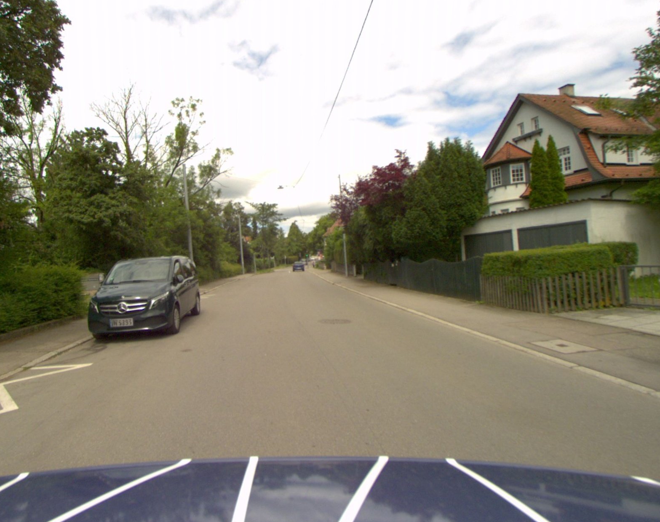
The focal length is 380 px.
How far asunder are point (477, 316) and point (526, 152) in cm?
1897

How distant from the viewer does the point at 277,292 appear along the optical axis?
64.3ft

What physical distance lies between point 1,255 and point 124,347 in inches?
215

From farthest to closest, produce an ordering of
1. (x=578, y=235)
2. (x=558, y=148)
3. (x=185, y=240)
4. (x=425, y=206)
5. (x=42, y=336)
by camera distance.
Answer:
(x=185, y=240) → (x=558, y=148) → (x=425, y=206) → (x=578, y=235) → (x=42, y=336)

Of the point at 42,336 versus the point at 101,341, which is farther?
the point at 42,336

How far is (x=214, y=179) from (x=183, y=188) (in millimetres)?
4746

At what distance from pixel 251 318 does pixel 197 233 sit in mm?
20228

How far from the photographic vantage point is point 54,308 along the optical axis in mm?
9687

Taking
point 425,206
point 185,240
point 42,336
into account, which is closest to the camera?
point 42,336

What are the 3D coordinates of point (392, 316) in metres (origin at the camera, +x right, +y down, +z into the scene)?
(1.59, 1.54, 11.08)

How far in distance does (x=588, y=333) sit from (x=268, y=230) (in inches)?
2281

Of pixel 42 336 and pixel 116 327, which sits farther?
pixel 42 336

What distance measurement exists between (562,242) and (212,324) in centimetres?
1209

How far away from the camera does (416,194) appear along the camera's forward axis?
54.5 ft

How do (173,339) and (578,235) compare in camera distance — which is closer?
(173,339)

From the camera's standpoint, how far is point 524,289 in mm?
9840

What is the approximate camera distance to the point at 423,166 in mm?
17048

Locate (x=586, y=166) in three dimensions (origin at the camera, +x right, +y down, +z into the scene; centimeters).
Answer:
(1285, -487, 2301)

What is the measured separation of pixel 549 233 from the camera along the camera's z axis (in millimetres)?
15131

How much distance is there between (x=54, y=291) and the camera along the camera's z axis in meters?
9.76

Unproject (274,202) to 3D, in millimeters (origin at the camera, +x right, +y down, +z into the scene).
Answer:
(-9585, -9605, 62904)

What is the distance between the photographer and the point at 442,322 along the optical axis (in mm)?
9815

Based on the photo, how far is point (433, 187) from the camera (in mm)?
16828
